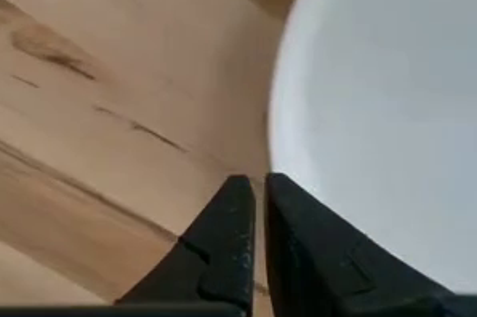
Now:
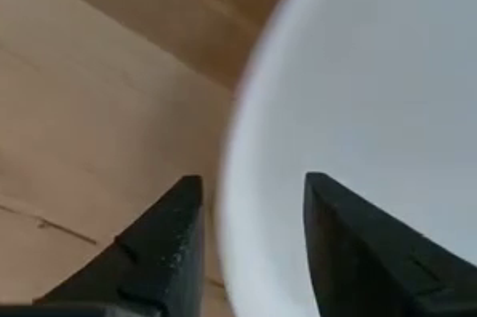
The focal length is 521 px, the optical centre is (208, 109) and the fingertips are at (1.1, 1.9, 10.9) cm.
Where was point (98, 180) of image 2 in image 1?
[177, 91]
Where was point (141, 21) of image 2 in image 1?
out of view
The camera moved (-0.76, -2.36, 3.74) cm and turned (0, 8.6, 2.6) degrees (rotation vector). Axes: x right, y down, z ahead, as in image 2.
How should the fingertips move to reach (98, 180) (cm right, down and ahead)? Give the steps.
In image 1: (177, 91)
Lens distortion: small
Without the rotation = (177, 91) rotated by (0, -8.6, -2.6) degrees = (96, 94)
Shift in y = 94 - 180 = -86 px
Pixels from centre = 94 - 109 = -15 px
Depth = (focal length × move down - pixels from centre × move ahead) / shift = (521 × (-2.36) - (-15) × 3.74) / (-86) = (-1229.56 - (-56.1)) / (-86) = -1173.46 / (-86) = 13.6 cm
Right of the camera = (x - centre x) × depth / focal length = (98 - 208) × 13.6 / 521 = -2.9 cm
Down from the camera = (y - centre y) × depth / focal length = (180 - 109) × 13.6 / 521 = 1.9 cm
Offset = (right, down, depth) - fingertips = (-2.9, 1.9, 13.6) - (1.1, 1.9, 10.9) = (-4.0, 0.0, 2.7) cm
Would closing now pinch that exact spot? no
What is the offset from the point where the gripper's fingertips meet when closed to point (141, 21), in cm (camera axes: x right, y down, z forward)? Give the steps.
In image 1: out of view, so can't triangulate
Depth ≈ 12.5 cm
Right of the camera = (x - centre x) × depth / focal length = (141 - 208) × 12.5 / 521 = -1.6 cm
Down from the camera = (y - centre y) × depth / focal length = (21 - 109) × 12.5 / 521 = -2.1 cm
Offset = (right, down, depth) - fingertips = (-1.6, -2.1, 12.5) - (1.1, 1.9, 10.9) = (-2.7, -4.0, 1.6) cm
Would closing now pinch that exact spot? no
